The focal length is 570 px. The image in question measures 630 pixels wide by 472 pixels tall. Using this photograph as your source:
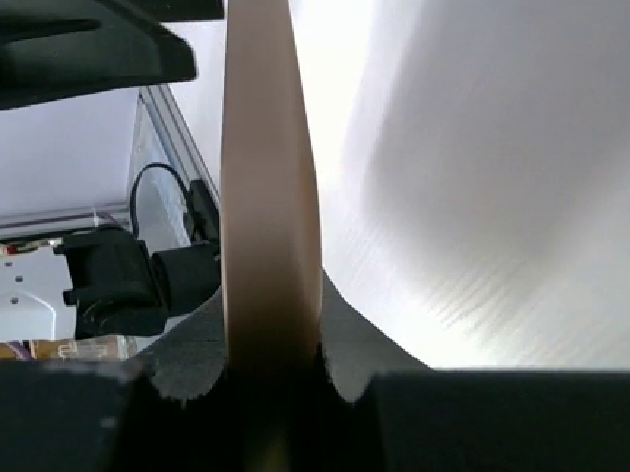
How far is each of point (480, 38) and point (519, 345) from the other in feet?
0.452

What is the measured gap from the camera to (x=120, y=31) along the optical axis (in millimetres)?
181

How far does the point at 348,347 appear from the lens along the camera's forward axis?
0.281ft

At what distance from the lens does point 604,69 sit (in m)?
0.206

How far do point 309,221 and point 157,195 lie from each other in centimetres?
66.9

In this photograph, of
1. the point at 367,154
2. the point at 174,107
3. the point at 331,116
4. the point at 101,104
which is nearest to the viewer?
the point at 367,154

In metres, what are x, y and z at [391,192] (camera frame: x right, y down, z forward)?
(0.042, -0.025, 0.323)

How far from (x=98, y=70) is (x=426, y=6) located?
0.535ft

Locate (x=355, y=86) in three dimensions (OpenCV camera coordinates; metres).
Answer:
(0.024, -0.088, 0.334)

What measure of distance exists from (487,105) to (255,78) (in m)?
0.182

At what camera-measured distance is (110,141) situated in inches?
30.44

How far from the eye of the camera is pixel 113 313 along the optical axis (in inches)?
18.16

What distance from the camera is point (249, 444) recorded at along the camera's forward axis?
0.286 feet

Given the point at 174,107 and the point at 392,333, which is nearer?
the point at 392,333

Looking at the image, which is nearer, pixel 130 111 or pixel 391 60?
pixel 391 60

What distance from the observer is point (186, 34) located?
1.819ft

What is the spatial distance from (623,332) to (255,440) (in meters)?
0.182

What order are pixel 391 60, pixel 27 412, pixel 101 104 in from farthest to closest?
pixel 101 104 > pixel 391 60 > pixel 27 412

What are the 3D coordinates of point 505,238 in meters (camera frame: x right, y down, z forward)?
(0.084, 0.001, 0.259)

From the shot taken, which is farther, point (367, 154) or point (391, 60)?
point (367, 154)

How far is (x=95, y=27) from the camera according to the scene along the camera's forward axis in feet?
0.591

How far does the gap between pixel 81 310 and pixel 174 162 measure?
23.4 centimetres

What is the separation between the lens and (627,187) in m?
0.208
